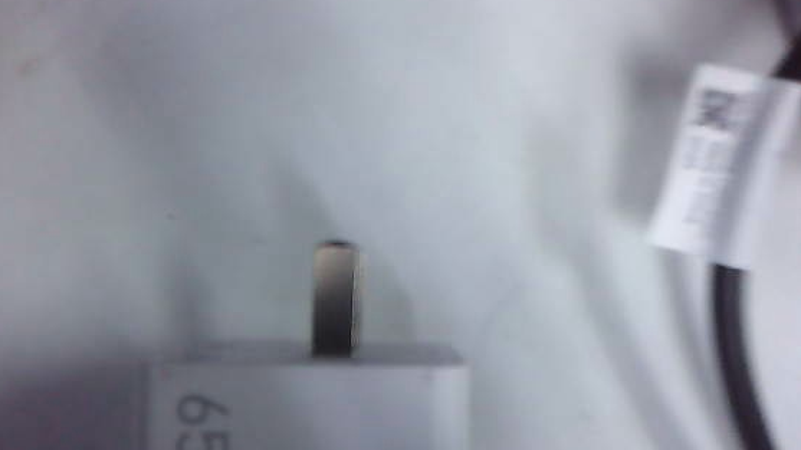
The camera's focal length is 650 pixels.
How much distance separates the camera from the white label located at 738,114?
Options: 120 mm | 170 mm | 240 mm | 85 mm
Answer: 120 mm
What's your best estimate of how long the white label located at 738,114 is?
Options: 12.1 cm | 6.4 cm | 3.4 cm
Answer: 3.4 cm
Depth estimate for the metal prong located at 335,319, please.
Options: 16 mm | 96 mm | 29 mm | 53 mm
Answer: 96 mm
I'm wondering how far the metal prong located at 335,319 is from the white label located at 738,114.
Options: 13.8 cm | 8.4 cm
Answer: 8.4 cm
